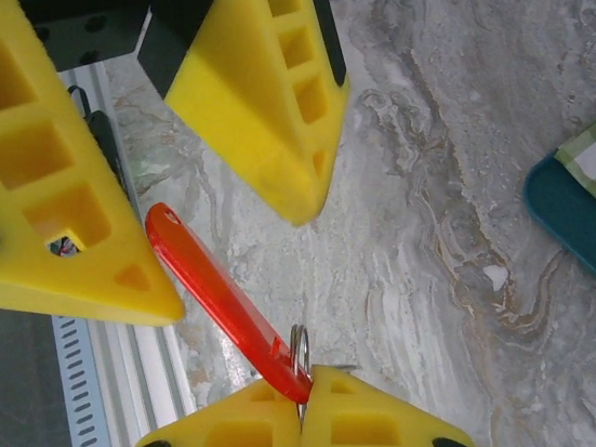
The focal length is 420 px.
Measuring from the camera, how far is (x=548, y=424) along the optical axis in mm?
315

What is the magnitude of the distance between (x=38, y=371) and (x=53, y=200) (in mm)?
455

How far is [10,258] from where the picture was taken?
0.061m

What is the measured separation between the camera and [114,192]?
0.237 ft

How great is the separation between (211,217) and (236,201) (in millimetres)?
31

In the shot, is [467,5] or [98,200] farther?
[467,5]

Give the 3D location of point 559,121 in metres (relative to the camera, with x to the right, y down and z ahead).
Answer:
(0.241, -0.094, 0.389)

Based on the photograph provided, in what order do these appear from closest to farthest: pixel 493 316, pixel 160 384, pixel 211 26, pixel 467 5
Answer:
pixel 211 26, pixel 493 316, pixel 160 384, pixel 467 5

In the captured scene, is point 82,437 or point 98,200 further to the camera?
point 82,437

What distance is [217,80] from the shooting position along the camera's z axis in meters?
0.112

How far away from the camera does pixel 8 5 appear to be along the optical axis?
62 mm

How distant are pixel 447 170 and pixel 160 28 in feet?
1.088

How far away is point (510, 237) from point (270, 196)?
31.4 cm

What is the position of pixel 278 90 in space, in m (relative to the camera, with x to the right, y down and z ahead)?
(-0.005, -0.031, 0.098)

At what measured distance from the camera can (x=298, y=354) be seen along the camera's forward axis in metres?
0.084

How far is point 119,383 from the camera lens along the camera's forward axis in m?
0.403

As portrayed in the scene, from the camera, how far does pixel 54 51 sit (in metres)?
0.115
